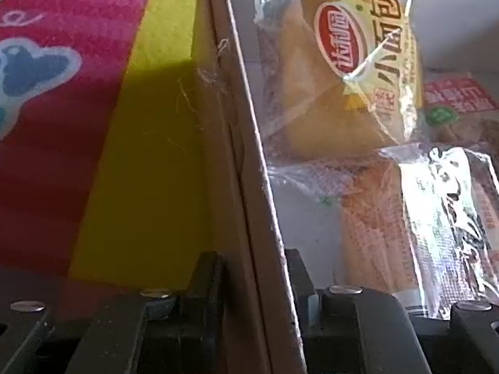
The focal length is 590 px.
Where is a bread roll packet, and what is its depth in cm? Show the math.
Pixel: (341, 67)
Endpoints: (261, 60), (417, 55)
Size in the image = √((417 - 261)² + (60 - 55)²) = 156 px
Physical size ≈ 5.6 cm
Distance = focal length · physical size / size in the image = 590 · 5.6 / 156 = 21.2 cm
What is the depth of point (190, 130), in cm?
22.8
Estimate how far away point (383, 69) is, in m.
0.198
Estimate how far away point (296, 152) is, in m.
0.195
